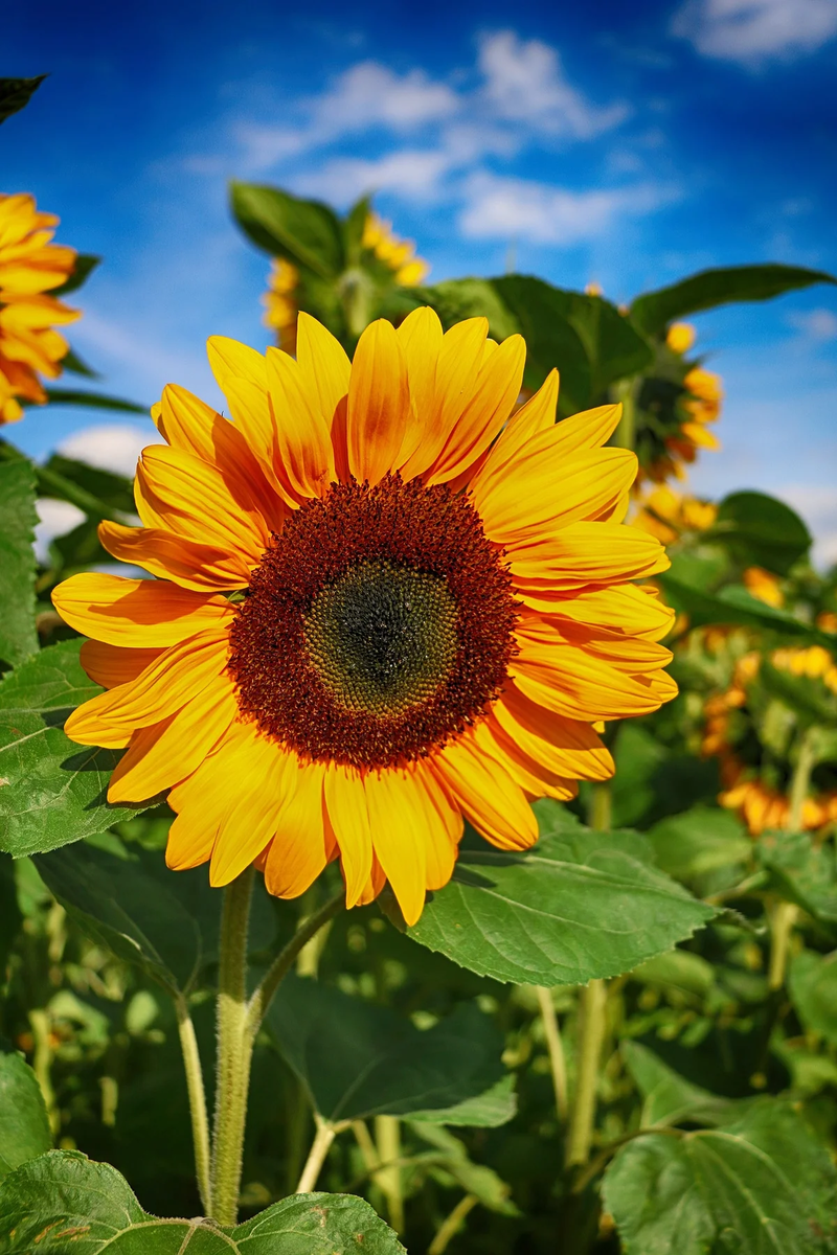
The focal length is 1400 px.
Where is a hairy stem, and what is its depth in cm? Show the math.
Pixel: (231, 1050)
Edge pixels: (226, 1224), (249, 867)
Size in the image = sqrt((249 - 226)**2 + (1224 - 867)**2) = 358 px
Actual size ~ 9.8 cm
Distance from the camera = focal length * actual size / size in the image = 1400 * 9.8 / 358 = 38.3 cm
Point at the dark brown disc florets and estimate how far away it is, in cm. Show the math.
Pixel: (372, 623)
Edge pixels: (277, 739), (473, 508)
Size in the image = sqrt((473 - 277)**2 + (739 - 508)**2) = 303 px
Actual size ~ 8.2 cm
Distance from the camera = focal length * actual size / size in the image = 1400 * 8.2 / 303 = 37.9 cm
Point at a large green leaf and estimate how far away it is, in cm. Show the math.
Pixel: (559, 909)
Edge pixels: (408, 931), (709, 906)
Size in the image = sqrt((709 - 408)**2 + (931 - 906)**2) = 302 px
Actual size ~ 8.2 cm
Distance from the camera = focal length * actual size / size in the image = 1400 * 8.2 / 302 = 38.0 cm
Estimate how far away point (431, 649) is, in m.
0.389
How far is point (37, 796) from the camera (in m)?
0.341
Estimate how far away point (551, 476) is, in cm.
36.2
